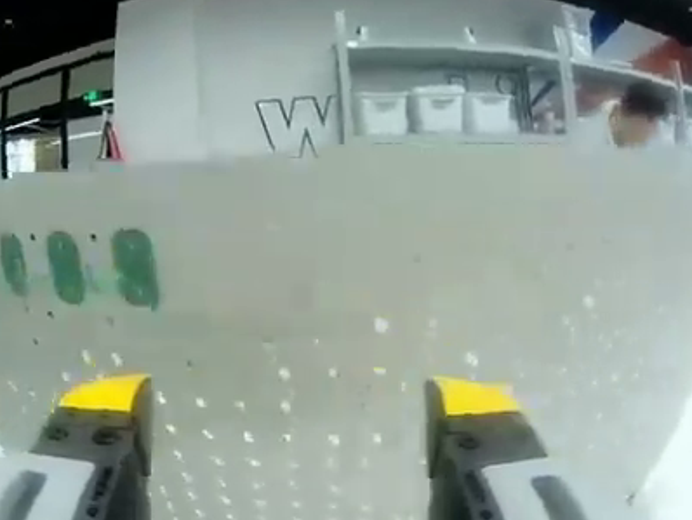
distance camera the spot at (343,303)
In millimeters, please. -> approx. 179mm
I'd like the distance from the camera to the spot at (251,169). In millimeters, please. -> approx. 160mm
Is the spot at (552,82) less than 5200mm out from the lens? Answer yes or no. -> yes
Need to know if the spot at (84,411) is further from the camera than the spot at (412,188). Answer yes or no. -> no
From where this photo was taken, how far away is the spot at (286,183)? In millimeters, please. -> approx. 162mm
